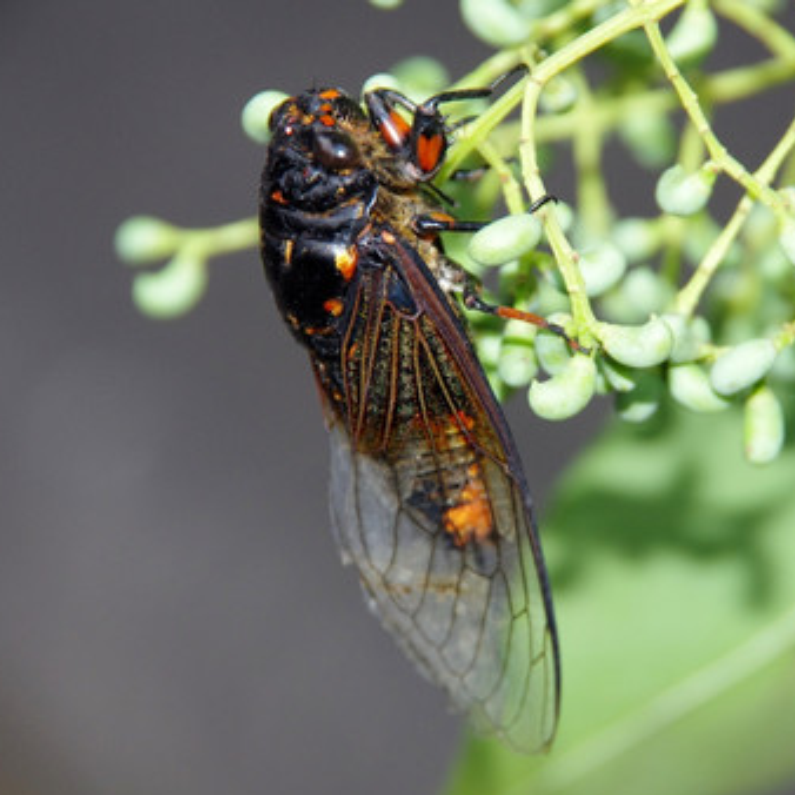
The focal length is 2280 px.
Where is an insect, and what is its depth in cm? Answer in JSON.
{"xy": [410, 403], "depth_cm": 14.0}
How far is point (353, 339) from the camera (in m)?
0.14
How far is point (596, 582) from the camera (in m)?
0.15
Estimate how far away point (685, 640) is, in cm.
14.7
